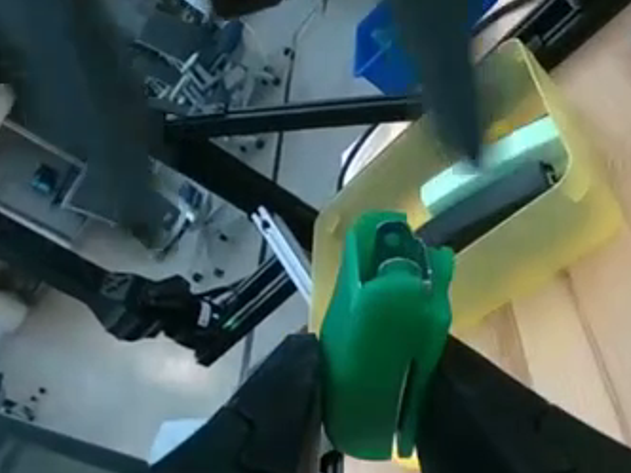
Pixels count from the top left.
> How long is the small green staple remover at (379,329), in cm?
3.6 centimetres or so.
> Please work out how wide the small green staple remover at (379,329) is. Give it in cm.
About 1.8 centimetres.
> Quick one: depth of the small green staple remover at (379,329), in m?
0.085 metres, roughly.
